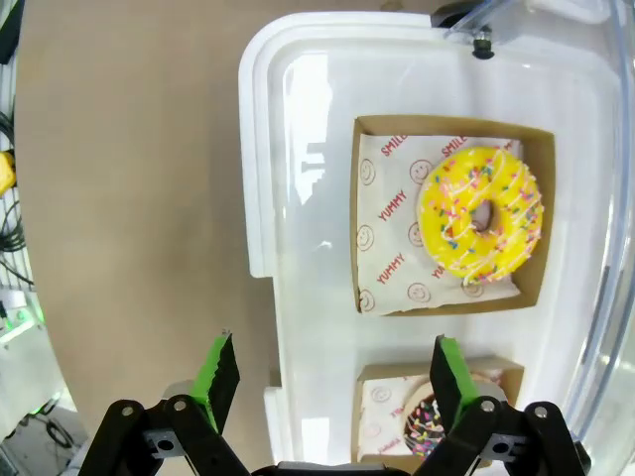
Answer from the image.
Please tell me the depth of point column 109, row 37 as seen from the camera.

23 cm

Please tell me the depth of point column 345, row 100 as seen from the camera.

23 cm

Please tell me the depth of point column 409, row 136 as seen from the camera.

23 cm

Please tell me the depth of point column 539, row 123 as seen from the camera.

23 cm

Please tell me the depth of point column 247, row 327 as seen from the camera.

29 cm

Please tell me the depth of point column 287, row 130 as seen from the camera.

24 cm

